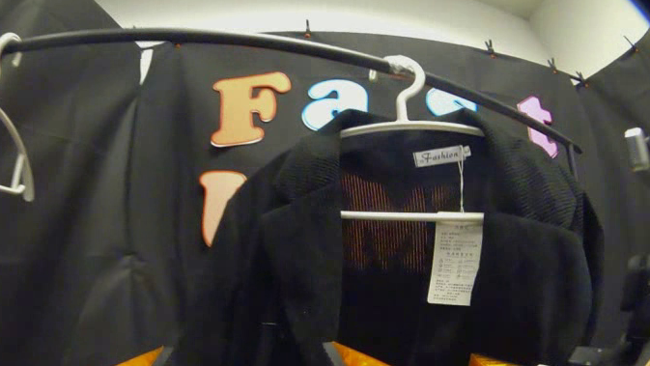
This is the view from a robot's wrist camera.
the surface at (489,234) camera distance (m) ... 0.213
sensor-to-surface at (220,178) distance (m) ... 0.914
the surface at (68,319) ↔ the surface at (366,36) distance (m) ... 1.491
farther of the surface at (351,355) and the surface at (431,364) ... surface at (431,364)
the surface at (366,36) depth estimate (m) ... 1.081
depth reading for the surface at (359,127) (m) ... 0.304
